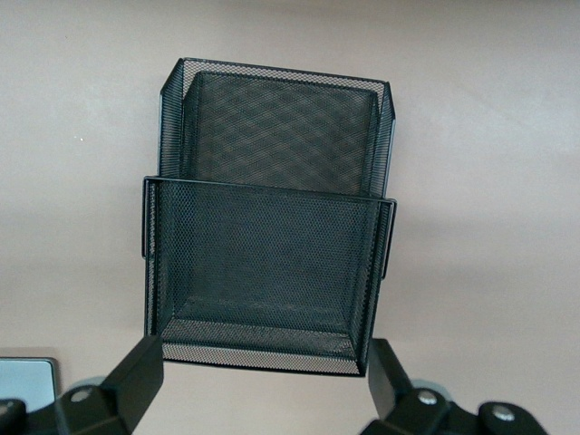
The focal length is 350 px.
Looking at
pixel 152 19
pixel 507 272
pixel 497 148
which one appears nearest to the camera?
pixel 152 19

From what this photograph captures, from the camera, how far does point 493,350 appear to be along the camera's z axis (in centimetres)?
54.8

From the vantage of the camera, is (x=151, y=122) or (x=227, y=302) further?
(x=227, y=302)

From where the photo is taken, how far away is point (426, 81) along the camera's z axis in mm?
479

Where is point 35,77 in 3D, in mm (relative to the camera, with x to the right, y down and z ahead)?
(-347, -192, 471)

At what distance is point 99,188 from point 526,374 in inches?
28.23

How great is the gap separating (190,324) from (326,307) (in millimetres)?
198

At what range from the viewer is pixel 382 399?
125 mm

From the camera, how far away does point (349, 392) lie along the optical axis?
0.56 meters

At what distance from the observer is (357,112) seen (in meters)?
0.48

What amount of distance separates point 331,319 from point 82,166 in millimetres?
419

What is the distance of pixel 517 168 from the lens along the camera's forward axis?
50.0 cm

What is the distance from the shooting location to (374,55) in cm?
47.2

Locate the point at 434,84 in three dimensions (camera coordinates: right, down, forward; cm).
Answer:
(19.6, -18.5, 47.9)

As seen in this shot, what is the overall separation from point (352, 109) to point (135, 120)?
30.1cm

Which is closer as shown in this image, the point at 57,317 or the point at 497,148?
the point at 497,148

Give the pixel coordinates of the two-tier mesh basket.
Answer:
(272, 254)

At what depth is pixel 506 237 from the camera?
0.52 m
